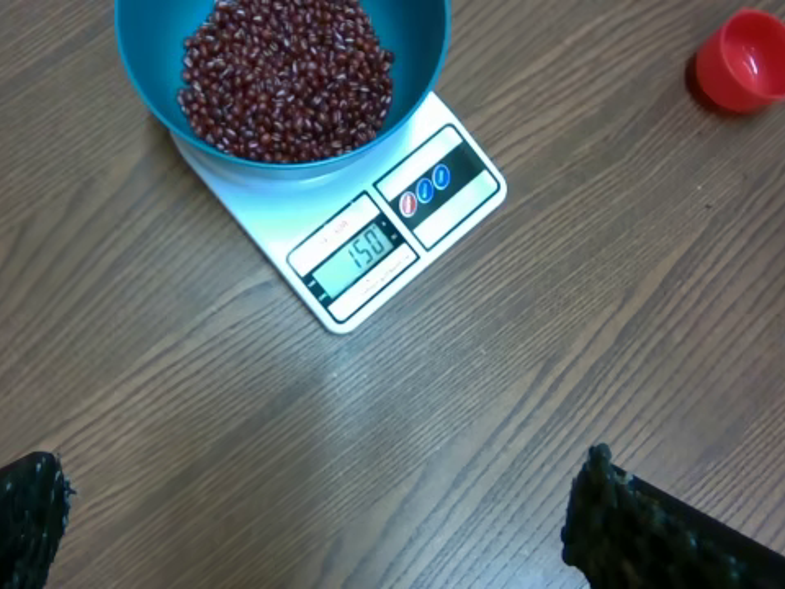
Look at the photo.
To face the blue bowl seen at (157, 23) head-on, the hand should translate 9cm left and 8cm up.
The forward distance from the fingertips along the gripper's pointing direction to the white scale seen at (350, 228) is 25cm.
The gripper's remaining advance to be level with the blue bowl seen at (157, 23) is 26cm.
